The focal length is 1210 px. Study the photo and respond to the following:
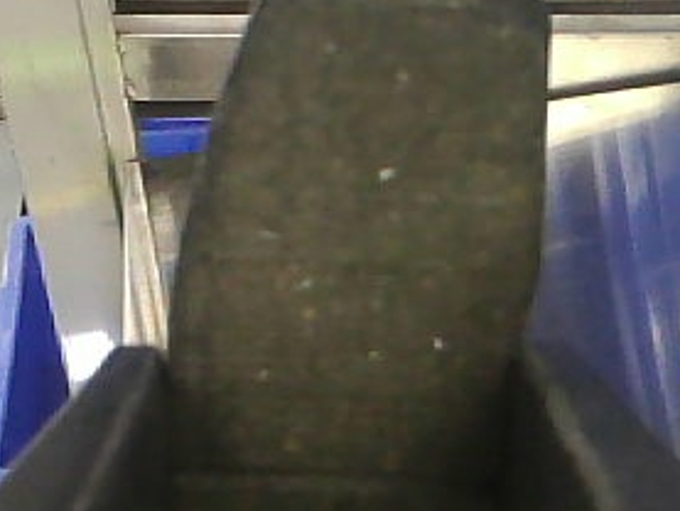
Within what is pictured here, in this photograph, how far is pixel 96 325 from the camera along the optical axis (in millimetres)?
702

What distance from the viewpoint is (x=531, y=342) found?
4.57 inches

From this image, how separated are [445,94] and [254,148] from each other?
1.8cm

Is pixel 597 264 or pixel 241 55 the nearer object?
pixel 241 55

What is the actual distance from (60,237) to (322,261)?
1.900 feet

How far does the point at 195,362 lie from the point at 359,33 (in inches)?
1.34

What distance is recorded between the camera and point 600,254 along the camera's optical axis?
0.549 m

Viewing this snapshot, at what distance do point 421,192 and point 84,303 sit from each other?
1.987 ft

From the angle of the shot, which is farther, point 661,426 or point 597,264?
point 597,264

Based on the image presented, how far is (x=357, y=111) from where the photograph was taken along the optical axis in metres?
0.107

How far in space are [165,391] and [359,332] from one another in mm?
19

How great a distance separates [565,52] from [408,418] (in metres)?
0.589

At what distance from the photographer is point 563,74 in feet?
2.233

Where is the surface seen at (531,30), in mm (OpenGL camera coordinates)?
(17, 20, -107)

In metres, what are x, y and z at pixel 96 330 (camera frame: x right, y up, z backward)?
(-0.139, -0.042, -0.703)

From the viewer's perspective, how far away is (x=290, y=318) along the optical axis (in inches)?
4.36

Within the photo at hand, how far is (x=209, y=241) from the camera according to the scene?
109mm

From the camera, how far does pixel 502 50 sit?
0.348 ft

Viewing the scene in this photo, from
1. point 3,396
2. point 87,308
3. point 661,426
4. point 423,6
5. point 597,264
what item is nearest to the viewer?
point 423,6

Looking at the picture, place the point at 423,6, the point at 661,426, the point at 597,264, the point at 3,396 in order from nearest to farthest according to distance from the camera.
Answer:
the point at 423,6 < the point at 661,426 < the point at 597,264 < the point at 3,396

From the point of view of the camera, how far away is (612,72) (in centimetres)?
68.8

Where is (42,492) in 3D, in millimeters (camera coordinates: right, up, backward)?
(-22, -17, -93)

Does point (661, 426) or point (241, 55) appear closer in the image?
point (241, 55)
